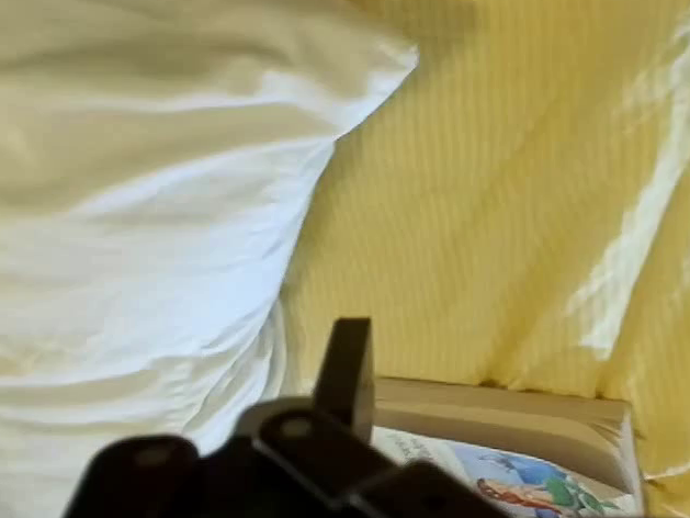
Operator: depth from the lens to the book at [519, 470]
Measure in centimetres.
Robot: 56.1
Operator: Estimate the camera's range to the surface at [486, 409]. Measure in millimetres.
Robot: 554
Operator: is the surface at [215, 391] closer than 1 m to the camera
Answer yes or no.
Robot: Yes.
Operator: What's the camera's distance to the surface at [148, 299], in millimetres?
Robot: 466
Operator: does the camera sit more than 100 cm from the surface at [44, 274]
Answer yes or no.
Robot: No.
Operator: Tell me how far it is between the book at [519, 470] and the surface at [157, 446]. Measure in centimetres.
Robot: 49.0
